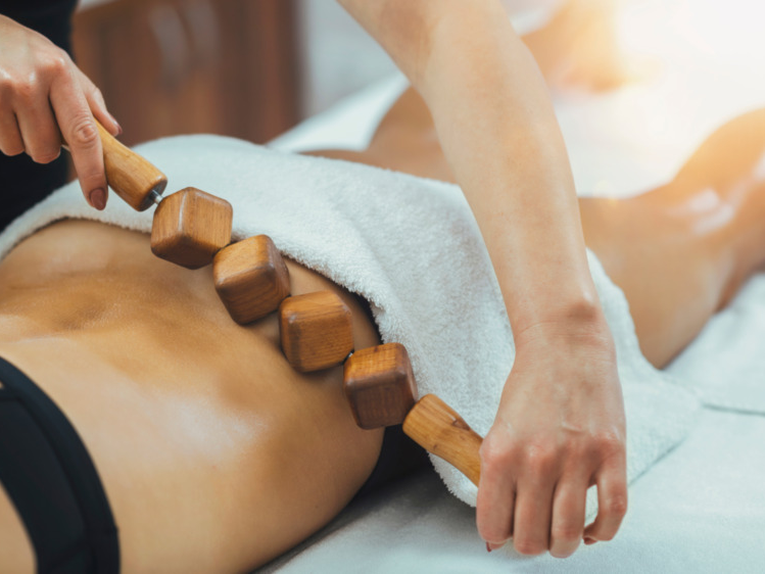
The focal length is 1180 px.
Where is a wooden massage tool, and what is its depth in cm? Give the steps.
Position in the image: (300, 316)
Opposite edges: (101, 138), (478, 469)
Apparent size = √((478 - 101)² + (469 - 138)²) = 502 px
Physical size ≈ 29.2 cm
Depth = focal length · physical size / apparent size = 1180 · 29.2 / 502 = 68.6 cm
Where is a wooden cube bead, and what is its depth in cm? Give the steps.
Position in the image: (251, 278)
Opposite edges: (248, 322), (255, 235)
Apparent size = √((255 - 248)² + (322 - 235)²) = 87 px
Physical size ≈ 5.1 cm
Depth = focal length · physical size / apparent size = 1180 · 5.1 / 87 = 69.2 cm
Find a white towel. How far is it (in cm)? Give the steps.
Position in the image: (384, 269)
Opposite edges: (67, 187), (696, 407)
Apparent size = √((696 - 67)² + (407 - 187)²) = 666 px
Physical size ≈ 43.8 cm
Depth = focal length · physical size / apparent size = 1180 · 43.8 / 666 = 77.6 cm
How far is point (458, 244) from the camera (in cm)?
78.4
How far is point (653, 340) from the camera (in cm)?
89.6
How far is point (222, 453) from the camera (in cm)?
63.6
